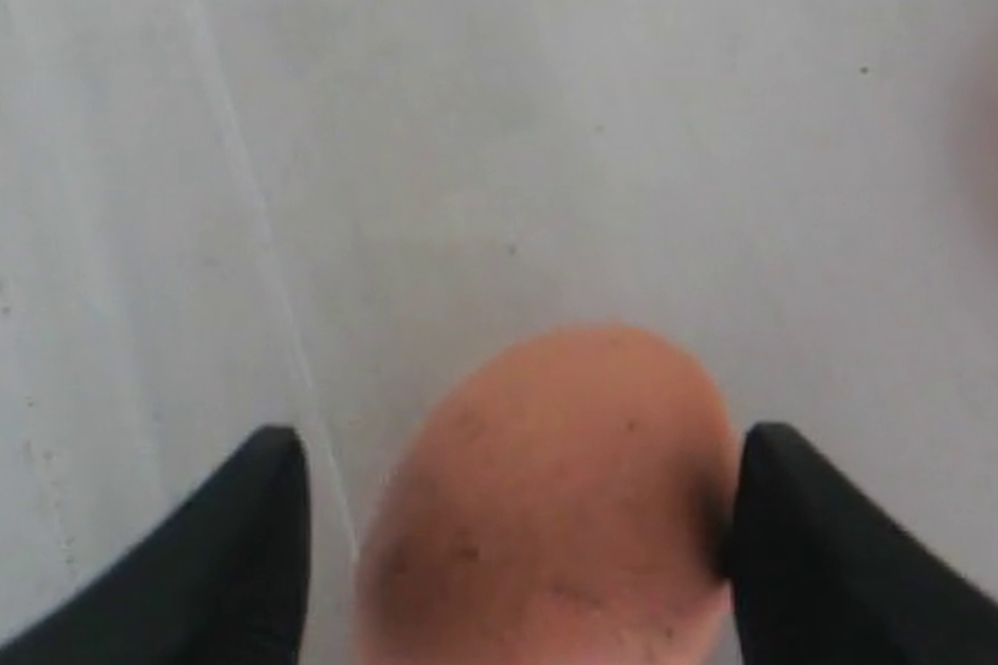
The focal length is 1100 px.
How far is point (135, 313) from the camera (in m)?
0.16
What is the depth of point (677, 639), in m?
0.11
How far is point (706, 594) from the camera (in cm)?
11.8
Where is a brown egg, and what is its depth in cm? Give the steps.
Position in the image: (543, 601)
Opposite edges: (362, 559), (715, 559)
Apparent size = 715 - 362 = 353 px
True size ≈ 3.8 cm
Distance = focal length * true size / apparent size = 1100 * 3.8 / 353 = 11.8 cm
